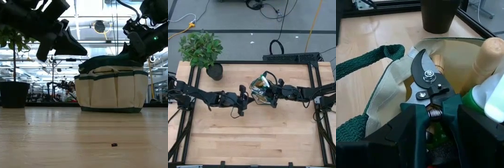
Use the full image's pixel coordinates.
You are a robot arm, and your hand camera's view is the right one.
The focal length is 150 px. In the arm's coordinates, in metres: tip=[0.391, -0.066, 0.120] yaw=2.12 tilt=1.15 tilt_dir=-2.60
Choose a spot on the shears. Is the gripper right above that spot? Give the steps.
Shears: pixel (429, 89)
Going straight down, the gripper lands at: (436, 111)
Offset right in the picture ≈ -0.005 m
Offset up in the picture ≈ 0.017 m
Picture right, in the arm's axes = (cos(yaw), sin(yaw)) = (cos(2.12), sin(2.12)) = (-0.522, 0.853)
Picture up, in the arm's axes = (-sin(yaw), cos(yaw)) = (-0.853, -0.522)
Move = offset right × picture right + offset up × picture up = -0.005 × (-0.522, 0.853) + 0.017 × (-0.853, -0.522) = (-0.012, -0.013) m
New position = tip + move = (0.391, -0.066) + (-0.012, -0.013) = (0.379, -0.079) m
Distance to move = √((-0.012)² + (-0.013)²) = 0.018 m
Lined up (within 0.02 m)? 0.018 < 0.02, so yes
